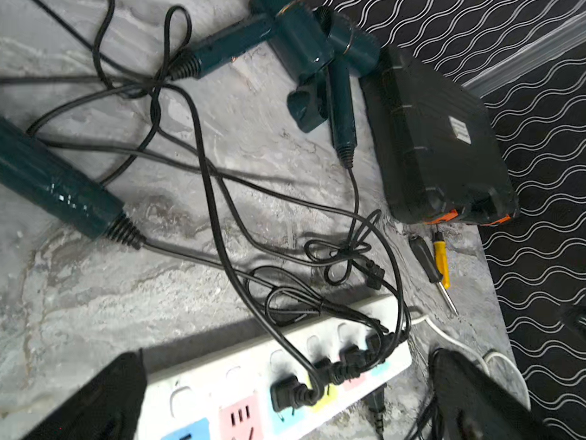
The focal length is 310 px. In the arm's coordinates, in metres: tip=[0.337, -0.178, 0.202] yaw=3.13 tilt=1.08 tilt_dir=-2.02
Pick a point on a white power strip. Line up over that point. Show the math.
White power strip: at (211, 426)
Going straight down, the gripper lands at: (135, 363)
Gap right in the image ≈ 0.050 m
Gap up in the image ≈ -0.037 m
Image right, in the arm's axes = (cos(yaw), sin(yaw)) = (cos(3.13), sin(3.13)) = (-1.000, 0.012)
Image up, in the arm's axes = (-sin(yaw), cos(yaw)) = (-0.012, -1.000)
Move = gap right × image right + gap up × image up = 0.050 × (-1.000, 0.012) + (-0.037) × (-0.012, -1.000) = (-0.050, 0.038) m
Target = tip + move = (0.337, -0.178) + (-0.050, 0.038) = (0.287, -0.140) m
Length of the move = √((-0.050)² + 0.038²) = 0.063 m
Lined up to begin with (within 0.02 m)? 0.063 ≥ 0.02, so no
